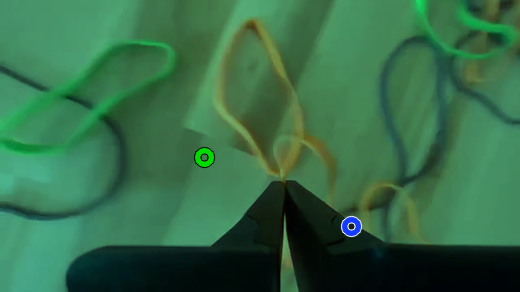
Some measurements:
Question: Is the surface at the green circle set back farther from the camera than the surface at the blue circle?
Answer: yep

